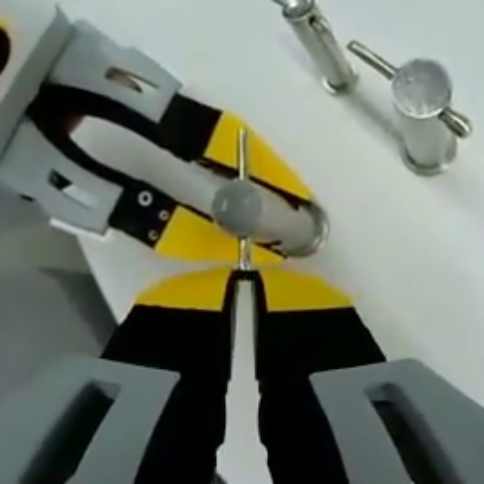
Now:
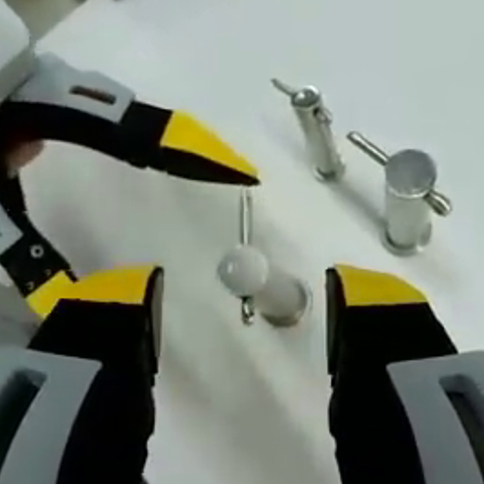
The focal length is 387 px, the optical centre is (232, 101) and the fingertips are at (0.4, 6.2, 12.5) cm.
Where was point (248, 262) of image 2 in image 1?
[243, 197]
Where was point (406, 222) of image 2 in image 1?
[423, 145]
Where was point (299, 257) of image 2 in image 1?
[313, 180]
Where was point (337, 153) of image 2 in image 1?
[347, 63]
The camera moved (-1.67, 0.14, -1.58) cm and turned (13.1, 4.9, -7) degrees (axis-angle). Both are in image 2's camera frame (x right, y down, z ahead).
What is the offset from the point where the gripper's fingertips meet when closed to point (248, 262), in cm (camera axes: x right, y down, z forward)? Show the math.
Same point in image 1: (243, 197)
Lens distortion: large, but it has little effect on this depth
Corrected for the turn = (243, 197) rotated by (-13.1, -4.9, 7) degrees = (191, 297)
Shift in x = 191 − 248 = -57 px
Pixels from centre = 191 − 232 = -41 px
Depth = (focal length × move right − pixels from centre × move ahead) ÷ shift = (387 × (-1.67) − (-41) × (-1.58)) ÷ (-57) = (-646.29 − 64.78) ÷ (-57) = -711.07 ÷ (-57) = 12.5 cm
Right of the camera ≈ 0.6 cm
Down from the camera ≈ 5.6 cm
Offset = (right, down, depth) − fingertips = (0.6, 5.6, 12.5) − (0.4, 6.2, 12.5) = (0.2, -0.6, 0.0) cm
Between the fingers? yes
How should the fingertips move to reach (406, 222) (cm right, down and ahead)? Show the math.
Same point in image 1: (423, 145)
Lens distortion: too large to triangulate
Depth by eye ≈ 13.6 cm
Right of the camera ≈ 6.9 cm
Down from the camera ≈ 4.8 cm
Offset = (right, down, depth) − fingertips = (6.9, 4.8, 13.6) − (0.4, 6.2, 12.5) = (6.5, -1.4, 1.1) cm
Between the fingers? no
